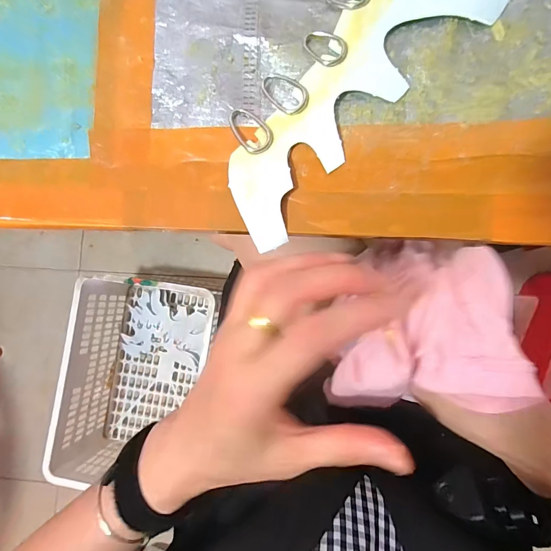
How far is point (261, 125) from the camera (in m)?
0.22
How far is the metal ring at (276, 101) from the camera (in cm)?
22.5
